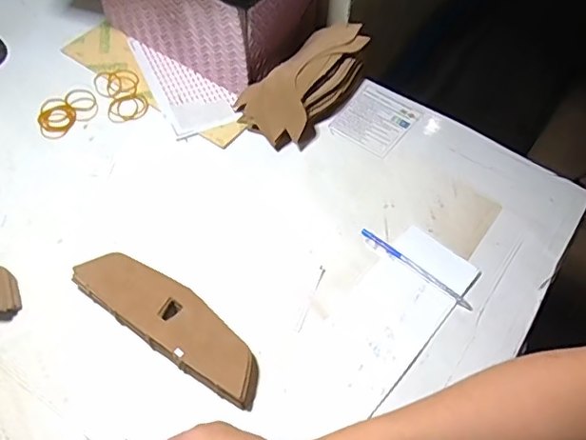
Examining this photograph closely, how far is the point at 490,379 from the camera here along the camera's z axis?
384 millimetres

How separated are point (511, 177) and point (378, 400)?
33.5 cm

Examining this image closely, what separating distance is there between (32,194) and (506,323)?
55.3cm

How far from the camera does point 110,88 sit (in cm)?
74.2

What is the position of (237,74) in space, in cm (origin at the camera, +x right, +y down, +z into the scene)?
(-7.3, -19.0, 71.6)

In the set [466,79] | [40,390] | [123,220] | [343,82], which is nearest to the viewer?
[40,390]

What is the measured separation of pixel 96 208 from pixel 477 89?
150.3 centimetres

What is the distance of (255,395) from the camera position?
0.529 metres

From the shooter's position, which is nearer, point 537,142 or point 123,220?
point 123,220

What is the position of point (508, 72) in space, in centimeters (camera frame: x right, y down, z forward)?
(65.3, -44.5, 165.6)

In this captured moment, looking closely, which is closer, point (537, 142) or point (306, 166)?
point (306, 166)

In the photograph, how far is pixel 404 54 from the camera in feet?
5.637

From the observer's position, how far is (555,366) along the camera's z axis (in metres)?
0.365

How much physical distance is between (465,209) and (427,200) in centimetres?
4.5

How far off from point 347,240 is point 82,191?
322 mm

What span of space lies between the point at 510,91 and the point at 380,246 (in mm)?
1343

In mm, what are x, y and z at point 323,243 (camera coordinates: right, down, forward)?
(35, 27, 628)

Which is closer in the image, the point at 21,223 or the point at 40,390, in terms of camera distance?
the point at 40,390

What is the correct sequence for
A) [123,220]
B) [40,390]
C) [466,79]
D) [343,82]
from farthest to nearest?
[466,79] > [343,82] > [123,220] > [40,390]

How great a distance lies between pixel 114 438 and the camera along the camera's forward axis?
501 mm

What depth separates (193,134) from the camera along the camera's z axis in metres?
0.703

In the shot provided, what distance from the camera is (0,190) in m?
0.644

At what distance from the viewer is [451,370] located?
0.548 meters
